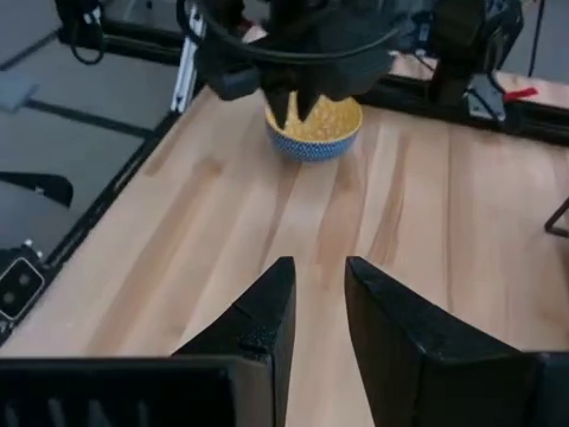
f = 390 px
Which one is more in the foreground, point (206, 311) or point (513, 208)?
Point (206, 311).
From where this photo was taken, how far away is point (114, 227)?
About 415 millimetres.
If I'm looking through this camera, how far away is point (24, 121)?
About 1917 millimetres.
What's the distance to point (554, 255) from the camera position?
About 416 millimetres.
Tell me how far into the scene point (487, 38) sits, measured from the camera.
About 466 millimetres.
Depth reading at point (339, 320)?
About 356 millimetres.
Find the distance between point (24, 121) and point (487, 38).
About 2128 millimetres.
